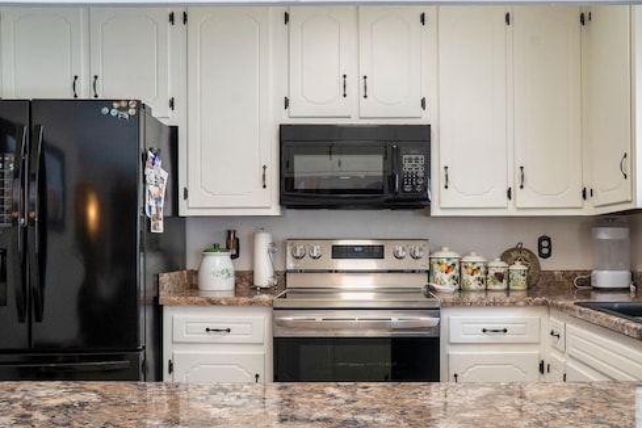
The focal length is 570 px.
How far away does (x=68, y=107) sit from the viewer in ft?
8.10

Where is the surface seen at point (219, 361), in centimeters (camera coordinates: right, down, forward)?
(-47, 69, 262)

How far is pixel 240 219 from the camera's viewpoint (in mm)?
3197

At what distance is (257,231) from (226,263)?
275 mm

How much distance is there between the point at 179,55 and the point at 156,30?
0.17 metres

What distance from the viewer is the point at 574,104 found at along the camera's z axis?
2.82 meters

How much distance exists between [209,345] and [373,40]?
171cm

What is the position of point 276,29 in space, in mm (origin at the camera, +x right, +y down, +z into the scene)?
(-223, -935, 2939)

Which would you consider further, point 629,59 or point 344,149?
point 344,149

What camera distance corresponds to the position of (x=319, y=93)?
2.92 metres

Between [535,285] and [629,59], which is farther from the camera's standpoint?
[535,285]

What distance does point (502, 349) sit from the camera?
2.54 meters

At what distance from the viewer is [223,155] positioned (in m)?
2.92

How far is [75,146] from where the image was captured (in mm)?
2458

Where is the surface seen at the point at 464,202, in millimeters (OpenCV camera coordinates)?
(731, -57, 2849)

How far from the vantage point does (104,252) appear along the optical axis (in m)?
2.43

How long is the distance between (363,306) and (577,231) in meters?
1.43

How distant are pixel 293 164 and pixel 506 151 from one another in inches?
42.6

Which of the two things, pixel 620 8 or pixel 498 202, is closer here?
pixel 620 8

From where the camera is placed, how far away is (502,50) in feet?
9.39

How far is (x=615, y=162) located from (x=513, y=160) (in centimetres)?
51
